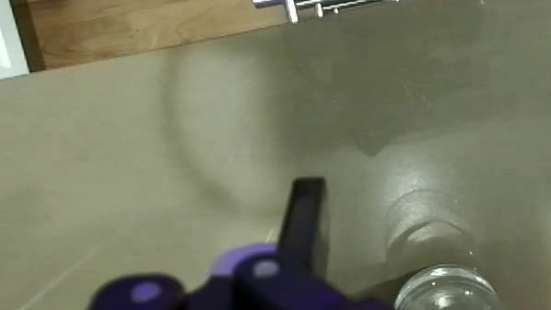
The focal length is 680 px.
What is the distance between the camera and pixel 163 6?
1.278 metres

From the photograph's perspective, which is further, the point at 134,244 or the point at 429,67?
the point at 134,244

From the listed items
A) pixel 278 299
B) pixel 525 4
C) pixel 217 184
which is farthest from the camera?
pixel 217 184

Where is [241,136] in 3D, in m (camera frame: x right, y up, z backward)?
(-0.018, 0.011, -0.391)

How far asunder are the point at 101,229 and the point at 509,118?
24.3 centimetres

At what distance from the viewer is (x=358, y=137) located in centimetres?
38.0

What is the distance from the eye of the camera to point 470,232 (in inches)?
14.97

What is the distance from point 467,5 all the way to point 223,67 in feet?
0.457

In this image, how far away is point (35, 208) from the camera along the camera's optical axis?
1.374ft

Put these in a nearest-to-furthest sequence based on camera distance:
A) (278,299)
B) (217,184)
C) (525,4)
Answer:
(278,299) → (525,4) → (217,184)

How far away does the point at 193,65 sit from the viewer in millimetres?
388

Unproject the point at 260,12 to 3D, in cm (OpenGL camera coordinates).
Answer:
(-2.5, 26.1, -125.3)

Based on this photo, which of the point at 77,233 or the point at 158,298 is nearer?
the point at 158,298

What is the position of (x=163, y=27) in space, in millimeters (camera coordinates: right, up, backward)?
(-200, 235, -1286)

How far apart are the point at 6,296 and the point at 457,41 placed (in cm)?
30.2

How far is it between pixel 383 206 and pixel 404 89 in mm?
68

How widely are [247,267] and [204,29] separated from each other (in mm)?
1190

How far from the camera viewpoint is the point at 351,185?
38.6 cm

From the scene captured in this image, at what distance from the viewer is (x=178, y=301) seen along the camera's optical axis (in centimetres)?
11.2

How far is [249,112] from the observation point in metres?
0.388

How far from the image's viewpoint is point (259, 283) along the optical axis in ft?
0.368

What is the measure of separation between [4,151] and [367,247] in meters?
0.214

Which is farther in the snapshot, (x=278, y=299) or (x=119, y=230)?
(x=119, y=230)
